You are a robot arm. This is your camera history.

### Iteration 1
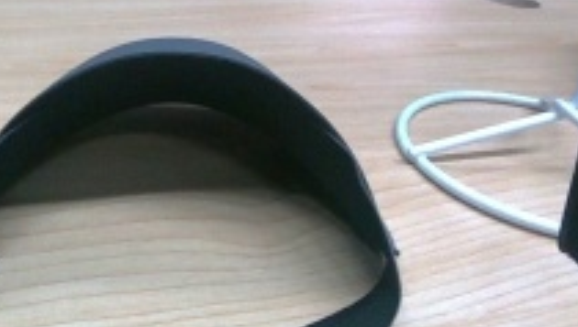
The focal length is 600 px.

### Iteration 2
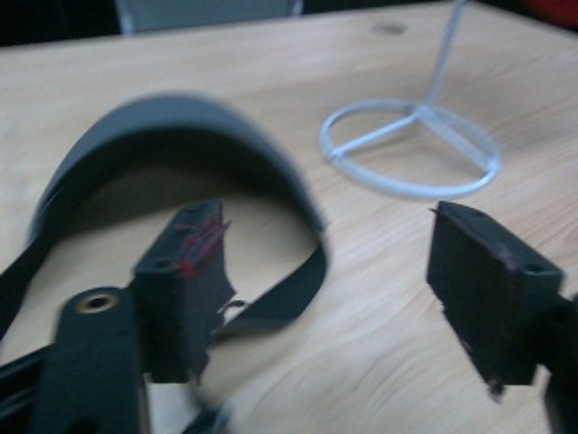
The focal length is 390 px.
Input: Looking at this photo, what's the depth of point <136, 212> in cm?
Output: 24.4
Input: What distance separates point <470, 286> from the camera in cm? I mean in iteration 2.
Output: 8.6
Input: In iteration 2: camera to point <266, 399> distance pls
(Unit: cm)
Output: 16.0
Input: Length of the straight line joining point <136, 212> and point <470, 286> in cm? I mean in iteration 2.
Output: 20.8
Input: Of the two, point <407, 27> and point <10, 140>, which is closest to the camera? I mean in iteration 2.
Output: point <10, 140>
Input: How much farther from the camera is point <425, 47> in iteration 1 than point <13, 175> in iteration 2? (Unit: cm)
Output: 17.4
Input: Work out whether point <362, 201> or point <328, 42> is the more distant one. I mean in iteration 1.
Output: point <328, 42>
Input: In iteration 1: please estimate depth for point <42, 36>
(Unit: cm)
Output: 37.6
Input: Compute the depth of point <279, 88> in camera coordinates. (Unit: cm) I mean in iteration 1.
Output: 20.1
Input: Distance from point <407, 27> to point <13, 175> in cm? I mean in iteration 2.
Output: 52.7
